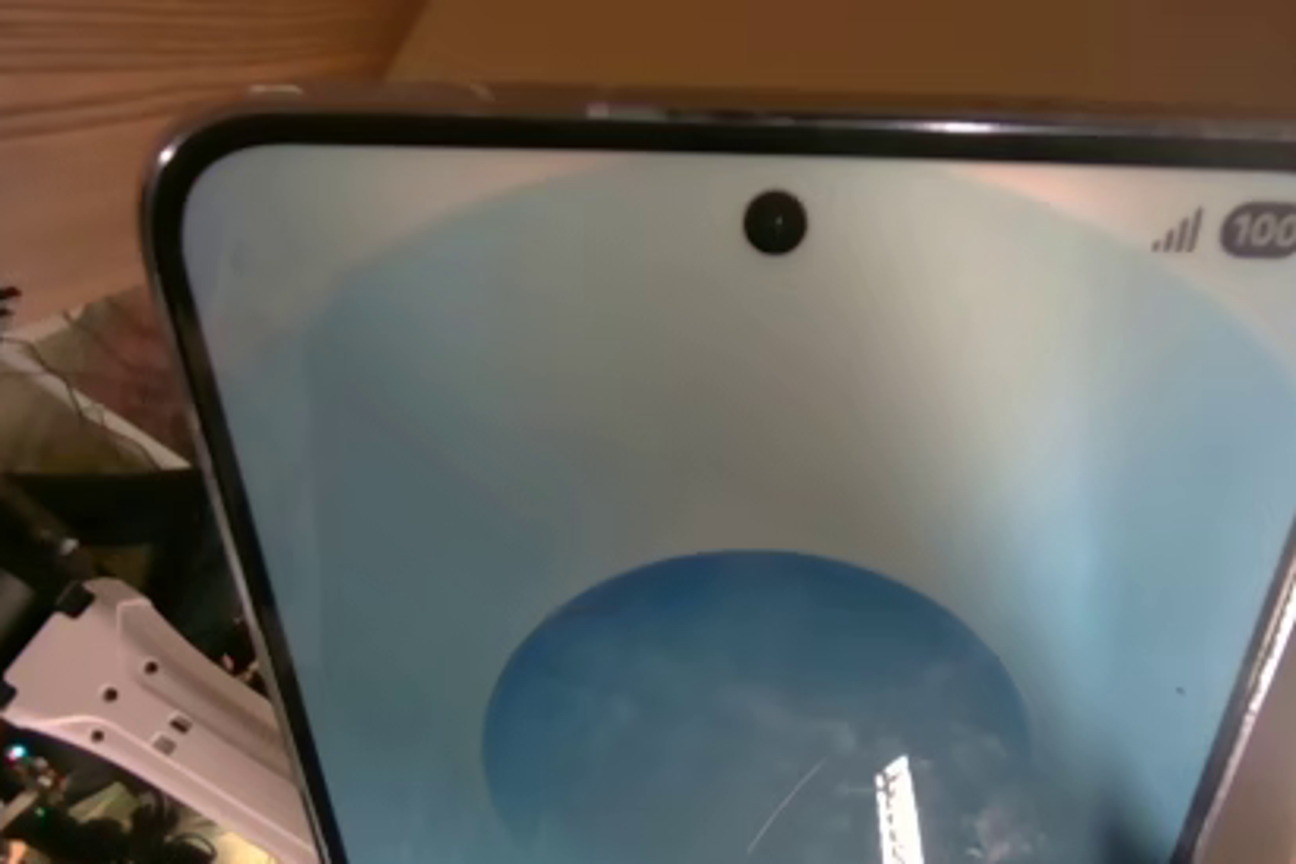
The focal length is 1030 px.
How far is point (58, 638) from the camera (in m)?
0.422
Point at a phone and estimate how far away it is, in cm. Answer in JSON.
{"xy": [780, 443], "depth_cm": 6.2}
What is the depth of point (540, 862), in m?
0.080
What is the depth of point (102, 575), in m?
0.447
